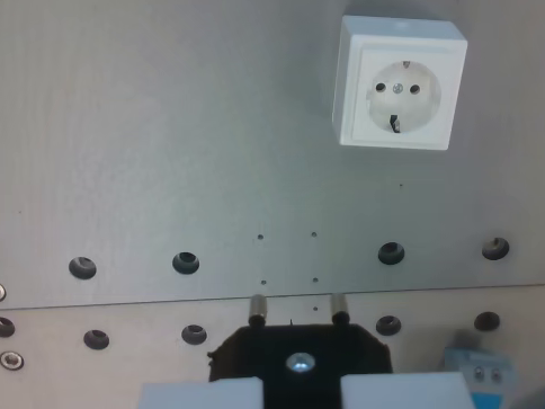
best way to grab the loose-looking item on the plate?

Grip opposite sides, squeeze gently

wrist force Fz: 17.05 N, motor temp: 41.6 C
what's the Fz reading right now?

Wrist Fz is reading 17.05 N.

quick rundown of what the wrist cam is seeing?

A white square power socket sits on a grey metal surface with rows of round holes. The gripper shows at the bottom edge, and there's a partly visible grey and blue part at the lower right. A seam runs across the surface below the socket.

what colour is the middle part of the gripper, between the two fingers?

black

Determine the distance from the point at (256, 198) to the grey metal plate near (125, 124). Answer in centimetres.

9.3

